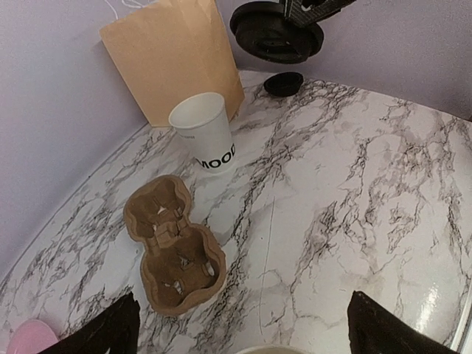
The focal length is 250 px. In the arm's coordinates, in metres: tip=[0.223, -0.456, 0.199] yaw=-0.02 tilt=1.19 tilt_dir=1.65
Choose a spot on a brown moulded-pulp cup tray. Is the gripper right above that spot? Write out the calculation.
Brown moulded-pulp cup tray: at (182, 263)
Going straight down, the gripper lands at: (283, 345)
Error right in the picture: about -0.126 m
Error up in the picture: about 0.111 m
Picture right, in the arm's axes = (cos(yaw), sin(yaw)) = (cos(-0.02), sin(-0.02)) = (1.000, -0.020)
Picture up, in the arm's axes = (-sin(yaw), cos(yaw)) = (0.020, 1.000)
Move = error right * picture right + error up * picture up = -0.126 * (1.000, -0.020) + 0.111 * (0.020, 1.000) = (-0.124, 0.114) m
Goal = tip + move = (0.223, -0.456) + (-0.124, 0.114) = (0.099, -0.342) m
Distance to move = sqrt((-0.124)^2 + 0.114^2) = 0.168 m
Lined up (within 0.02 m)? 0.168 >= 0.02, so no
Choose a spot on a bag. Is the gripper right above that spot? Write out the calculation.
Bag: at (169, 49)
Going straight down, the gripper lands at: (283, 345)
Error right in the picture: about -0.123 m
Error up in the picture: about 0.402 m
Picture right, in the arm's axes = (cos(yaw), sin(yaw)) = (cos(-0.02), sin(-0.02)) = (1.000, -0.020)
Picture up, in the arm's axes = (-sin(yaw), cos(yaw)) = (0.020, 1.000)
Move = error right * picture right + error up * picture up = -0.123 * (1.000, -0.020) + 0.402 * (0.020, 1.000) = (-0.115, 0.404) m
Goal = tip + move = (0.223, -0.456) + (-0.115, 0.404) = (0.108, -0.052) m
Distance to move = sqrt((-0.115)^2 + 0.404^2) = 0.420 m
Lined up (within 0.02 m)? 0.420 >= 0.02, so no
